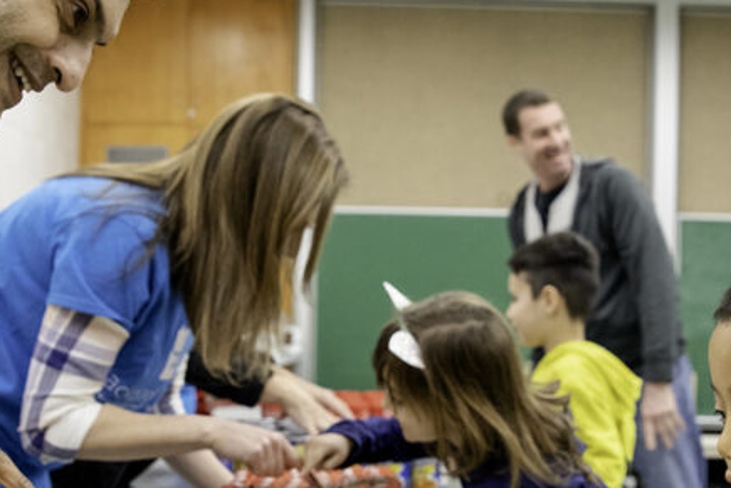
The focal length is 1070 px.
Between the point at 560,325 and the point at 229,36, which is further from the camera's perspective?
the point at 229,36

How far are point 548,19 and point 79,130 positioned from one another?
2811mm

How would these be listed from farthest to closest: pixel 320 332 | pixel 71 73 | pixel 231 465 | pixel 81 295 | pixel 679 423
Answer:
1. pixel 320 332
2. pixel 679 423
3. pixel 231 465
4. pixel 81 295
5. pixel 71 73

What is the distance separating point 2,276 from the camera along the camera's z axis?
1639 mm

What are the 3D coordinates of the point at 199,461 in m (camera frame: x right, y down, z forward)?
(-0.31, 0.41, 1.98)

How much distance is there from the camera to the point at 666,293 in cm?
333

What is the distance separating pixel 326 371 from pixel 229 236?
15.2ft

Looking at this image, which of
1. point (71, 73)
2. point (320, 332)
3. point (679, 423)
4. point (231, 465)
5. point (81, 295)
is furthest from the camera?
point (320, 332)

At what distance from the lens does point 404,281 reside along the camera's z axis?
20.6 feet

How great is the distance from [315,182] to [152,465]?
1317 millimetres

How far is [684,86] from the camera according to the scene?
649cm

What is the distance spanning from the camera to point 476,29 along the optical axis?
254 inches

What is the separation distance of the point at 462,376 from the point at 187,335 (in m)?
0.48

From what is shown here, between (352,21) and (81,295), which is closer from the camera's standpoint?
(81,295)

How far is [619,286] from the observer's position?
3.50 meters

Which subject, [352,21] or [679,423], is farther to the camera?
[352,21]

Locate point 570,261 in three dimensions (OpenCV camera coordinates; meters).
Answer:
(0.52, 0.05, 2.73)

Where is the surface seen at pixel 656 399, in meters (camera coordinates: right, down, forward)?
(0.89, 0.48, 3.25)

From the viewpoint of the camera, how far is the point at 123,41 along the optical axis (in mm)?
6205

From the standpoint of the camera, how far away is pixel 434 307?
1880 millimetres

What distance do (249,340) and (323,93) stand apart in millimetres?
4706

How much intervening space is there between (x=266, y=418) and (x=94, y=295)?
1264 mm

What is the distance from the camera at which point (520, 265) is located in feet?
9.01
